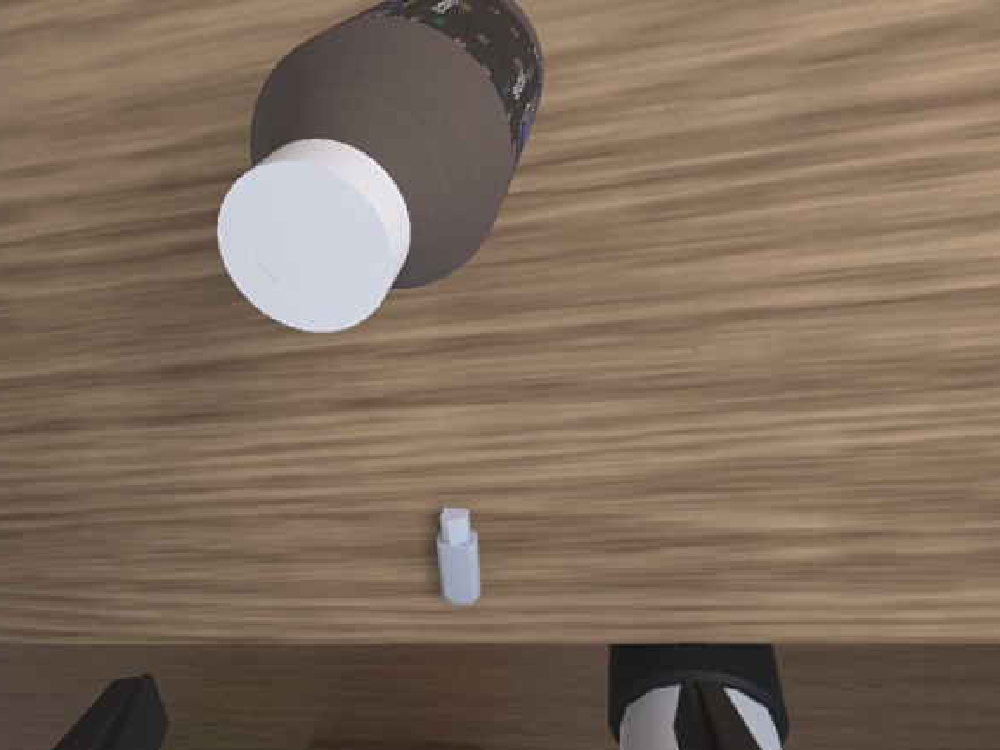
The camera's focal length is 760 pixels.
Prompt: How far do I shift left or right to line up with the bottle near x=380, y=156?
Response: Best guess: 0.011 m to the left.

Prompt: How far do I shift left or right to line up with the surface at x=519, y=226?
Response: Best guess: 0.019 m to the right.

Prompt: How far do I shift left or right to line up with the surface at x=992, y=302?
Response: Best guess: 0.182 m to the right.

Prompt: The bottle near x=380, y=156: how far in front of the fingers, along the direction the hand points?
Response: 0.074 m forward.

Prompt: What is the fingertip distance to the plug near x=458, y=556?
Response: Around 0.260 m to the plug near x=458, y=556.

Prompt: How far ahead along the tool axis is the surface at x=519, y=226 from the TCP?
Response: 0.205 m forward.

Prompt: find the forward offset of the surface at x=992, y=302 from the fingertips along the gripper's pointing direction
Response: Something like 0.183 m.

